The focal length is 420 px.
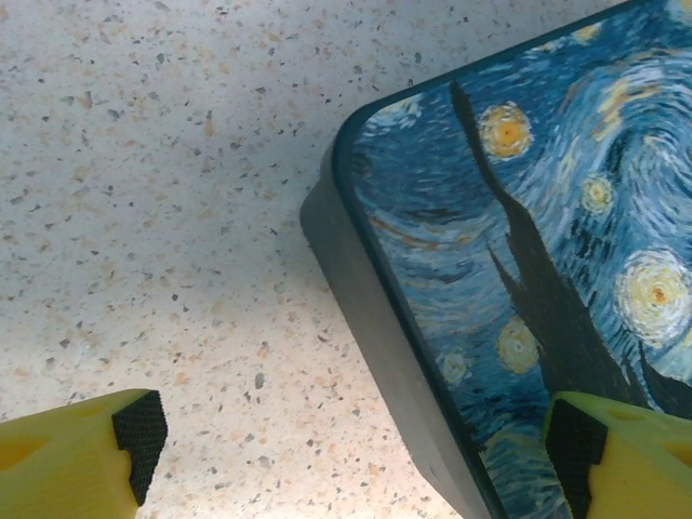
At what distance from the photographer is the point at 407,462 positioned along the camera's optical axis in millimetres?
161

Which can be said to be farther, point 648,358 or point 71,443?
point 648,358

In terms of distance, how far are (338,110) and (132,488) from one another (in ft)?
0.447

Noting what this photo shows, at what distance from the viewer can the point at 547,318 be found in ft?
0.311

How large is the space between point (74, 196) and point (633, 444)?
0.535 feet

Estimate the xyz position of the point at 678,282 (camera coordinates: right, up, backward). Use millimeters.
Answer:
(82, -6, -102)

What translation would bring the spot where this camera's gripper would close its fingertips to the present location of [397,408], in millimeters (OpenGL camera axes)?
(16, -15, -46)

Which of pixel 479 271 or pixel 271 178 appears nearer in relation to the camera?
pixel 479 271

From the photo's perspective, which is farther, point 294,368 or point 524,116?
point 294,368

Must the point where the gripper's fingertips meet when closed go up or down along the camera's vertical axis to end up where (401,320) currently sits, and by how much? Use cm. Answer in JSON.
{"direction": "up", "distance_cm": 2.1}

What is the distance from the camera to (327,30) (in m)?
0.164

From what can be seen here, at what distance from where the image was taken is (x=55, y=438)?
2.71 inches

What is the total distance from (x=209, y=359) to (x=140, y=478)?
0.062 m

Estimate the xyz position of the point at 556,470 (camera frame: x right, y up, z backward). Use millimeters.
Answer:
(45, -46, -90)

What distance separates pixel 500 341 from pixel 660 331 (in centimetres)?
4.3

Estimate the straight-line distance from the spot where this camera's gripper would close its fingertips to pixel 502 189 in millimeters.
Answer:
60

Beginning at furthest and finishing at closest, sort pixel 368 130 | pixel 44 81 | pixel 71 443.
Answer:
pixel 44 81
pixel 368 130
pixel 71 443

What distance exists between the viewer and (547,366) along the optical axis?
9.4 cm

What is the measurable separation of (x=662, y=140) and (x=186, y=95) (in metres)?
0.146

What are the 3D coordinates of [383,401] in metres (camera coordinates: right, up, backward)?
(0.014, -0.054, -0.160)

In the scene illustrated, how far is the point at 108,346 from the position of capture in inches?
5.47

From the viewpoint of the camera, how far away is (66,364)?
136 mm

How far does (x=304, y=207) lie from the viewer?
0.472ft

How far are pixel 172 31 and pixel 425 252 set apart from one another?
12.8 cm

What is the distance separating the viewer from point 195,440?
143 millimetres

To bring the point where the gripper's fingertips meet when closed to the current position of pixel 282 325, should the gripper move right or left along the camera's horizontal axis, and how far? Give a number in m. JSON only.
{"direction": "left", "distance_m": 0.024}

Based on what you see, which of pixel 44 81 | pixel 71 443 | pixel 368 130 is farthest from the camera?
pixel 44 81
